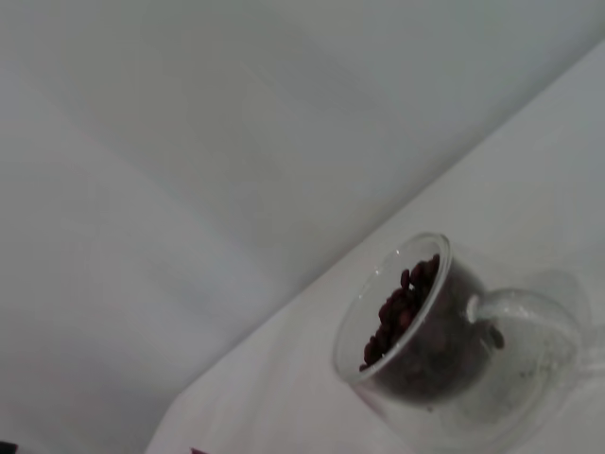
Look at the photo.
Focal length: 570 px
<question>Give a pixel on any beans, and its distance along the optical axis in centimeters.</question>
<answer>(402, 308), 29cm</answer>
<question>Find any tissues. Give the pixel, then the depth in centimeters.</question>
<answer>I can't spot any tissues.</answer>
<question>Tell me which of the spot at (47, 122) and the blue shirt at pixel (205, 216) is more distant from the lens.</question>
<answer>The camera can't see the blue shirt from here.</answer>
